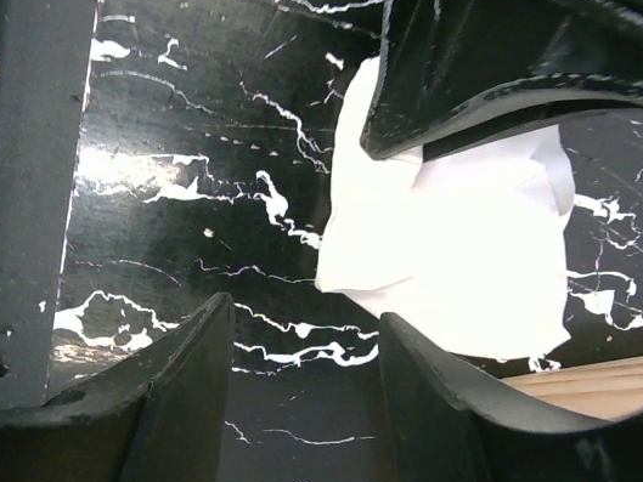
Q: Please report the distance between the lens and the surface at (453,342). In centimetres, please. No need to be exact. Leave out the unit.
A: 22
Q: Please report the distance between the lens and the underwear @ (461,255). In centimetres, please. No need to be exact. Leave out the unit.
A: 22
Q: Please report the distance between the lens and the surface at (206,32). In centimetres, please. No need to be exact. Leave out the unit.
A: 18
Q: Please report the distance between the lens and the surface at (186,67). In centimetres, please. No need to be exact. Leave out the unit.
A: 18
